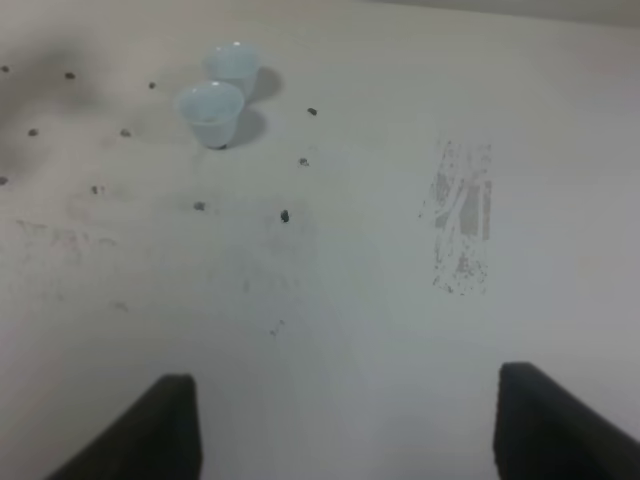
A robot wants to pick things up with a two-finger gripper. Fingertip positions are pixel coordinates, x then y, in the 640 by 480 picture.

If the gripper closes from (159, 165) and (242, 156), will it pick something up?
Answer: No

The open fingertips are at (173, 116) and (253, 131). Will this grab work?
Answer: Yes

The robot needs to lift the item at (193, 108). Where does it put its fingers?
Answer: [[169, 131], [257, 118]]

